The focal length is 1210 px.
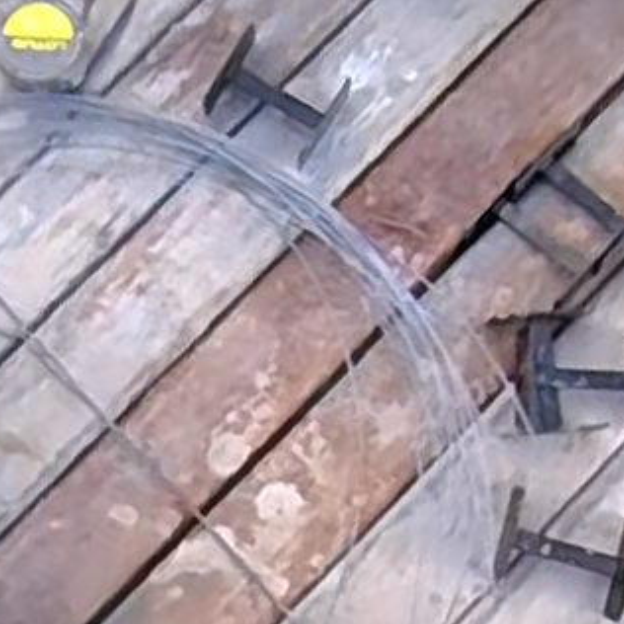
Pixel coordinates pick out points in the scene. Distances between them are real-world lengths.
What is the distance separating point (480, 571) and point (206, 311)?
0.791ft

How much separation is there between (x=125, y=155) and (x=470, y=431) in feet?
0.953

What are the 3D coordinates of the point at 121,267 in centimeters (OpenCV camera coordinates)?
(-12.6, -2.9, 79.3)

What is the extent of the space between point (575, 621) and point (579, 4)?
1.345 ft

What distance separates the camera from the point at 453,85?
82.9 centimetres

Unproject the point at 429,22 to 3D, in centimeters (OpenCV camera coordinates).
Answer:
(8.0, -19.8, 83.1)

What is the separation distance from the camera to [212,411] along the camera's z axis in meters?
0.788

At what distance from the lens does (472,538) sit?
78.3 cm

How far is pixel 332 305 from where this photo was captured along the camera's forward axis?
2.627 feet

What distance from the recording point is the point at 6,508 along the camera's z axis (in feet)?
2.519

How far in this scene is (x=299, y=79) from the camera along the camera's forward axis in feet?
2.681

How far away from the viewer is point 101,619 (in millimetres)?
763

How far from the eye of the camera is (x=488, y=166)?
2.689ft

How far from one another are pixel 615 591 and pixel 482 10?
391mm

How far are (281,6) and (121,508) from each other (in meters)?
0.354

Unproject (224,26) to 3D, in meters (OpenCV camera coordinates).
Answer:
(-0.060, -0.195, 0.820)

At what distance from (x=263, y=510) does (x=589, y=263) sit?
0.262 meters

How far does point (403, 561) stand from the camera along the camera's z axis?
78.0 cm
